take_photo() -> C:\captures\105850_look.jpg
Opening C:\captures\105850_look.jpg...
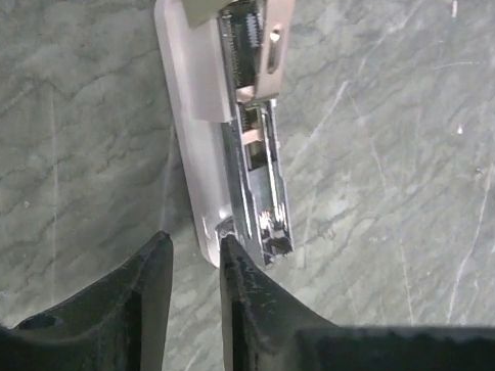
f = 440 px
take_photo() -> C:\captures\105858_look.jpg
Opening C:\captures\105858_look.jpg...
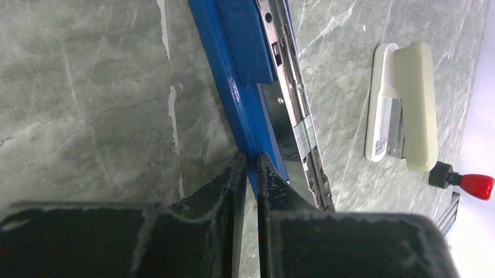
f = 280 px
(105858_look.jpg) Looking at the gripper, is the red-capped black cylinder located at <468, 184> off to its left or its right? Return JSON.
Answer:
{"answer": "right"}
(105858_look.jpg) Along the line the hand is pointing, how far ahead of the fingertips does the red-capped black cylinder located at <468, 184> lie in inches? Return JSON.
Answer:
{"answer_in": 4.3}
